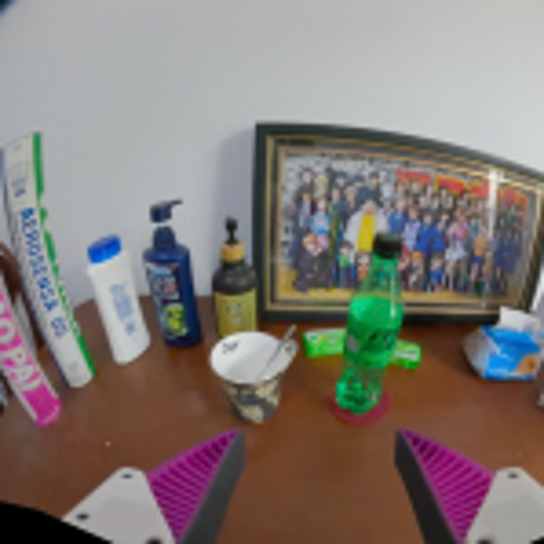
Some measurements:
Seen from the camera, pixel column 268, row 363 lies at a depth of 16 inches.
The nearer to the camera, of pixel column 345, row 439 and pixel column 155, row 527, is pixel column 155, row 527.
Pixel column 155, row 527 and pixel column 304, row 78 sit about 24 inches from each other.
The estimated distance from pixel column 213, row 290 to pixel column 268, row 363 is 6 inches.
The distance from the camera to pixel column 213, row 290 is 20 inches.
From the viewpoint of this photo, pixel column 158, row 253 is 18 inches away.
The z-distance from the camera to pixel column 454, row 209 is 20 inches.
